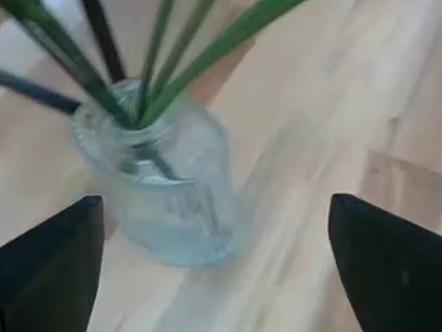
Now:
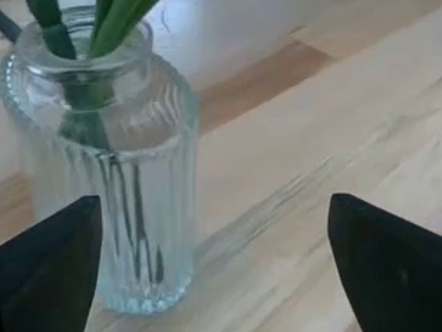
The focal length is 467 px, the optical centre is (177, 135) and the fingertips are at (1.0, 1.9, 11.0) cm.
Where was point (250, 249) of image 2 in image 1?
[269, 189]
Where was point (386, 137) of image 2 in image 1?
[332, 68]
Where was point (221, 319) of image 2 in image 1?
[268, 245]
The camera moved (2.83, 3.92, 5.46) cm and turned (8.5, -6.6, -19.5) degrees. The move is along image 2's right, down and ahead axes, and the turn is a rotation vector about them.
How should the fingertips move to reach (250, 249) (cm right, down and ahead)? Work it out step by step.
In image 1: (269, 189)
Lens distortion: small
Corrected for the turn = (269, 189) rotated by (-8.5, 6.6, 19.5) degrees = (292, 301)
Shift in y = 301 − 249 = 52 px
Pixels from centre = 301 − 135 = 166 px
Depth = (focal length × move down − pixels from centre × move ahead) ÷ shift = (467 × 3.92 − 166 × 5.46) ÷ 52 = (1830.64 − 906.36) ÷ 52 = 924.28 ÷ 52 = 17.8 cm
Right of the camera = (x − centre x) × depth ÷ focal length = (250 − 177) × 17.8 ÷ 467 = 2.8 cm
Down from the camera = (y − centre y) × depth ÷ focal length = (249 − 135) × 17.8 ÷ 467 = 4.3 cm
From the fingertips = (right, down, depth) − fingertips = (2.8, 4.3, 17.8) − (1.0, 1.9, 11.0) = (1.8, 2.4, 6.8) cm
Would closing now pinch that exact spot? no
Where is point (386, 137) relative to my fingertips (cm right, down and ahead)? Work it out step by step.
In image 1: (332, 68)
Lens distortion: small
Corrected for the turn = (332, 68) rotated by (-8.5, 6.6, 19.5) degrees = (396, 202)
Shift in y = 202 − 137 = 65 px
Pixels from centre = 202 − 135 = 67 px
Depth = (focal length × move down − pixels from centre × move ahead) ÷ shift = (467 × 3.92 − 67 × 5.46) ÷ 65 = (1830.64 − 365.82) ÷ 65 = 1464.82 ÷ 65 = 22.5 cm
Right of the camera = (x − centre x) × depth ÷ focal length = (386 − 177) × 22.5 ÷ 467 = 10.1 cm
Down from the camera = (y − centre y) × depth ÷ focal length = (137 − 135) × 22.5 ÷ 467 = 0.1 cm
From the fingertips = (right, down, depth) − fingertips = (10.1, 0.1, 22.5) − (1.0, 1.9, 11.0) = (9.1, -1.8, 11.5) cm
Would closing now pinch that exact spot? no
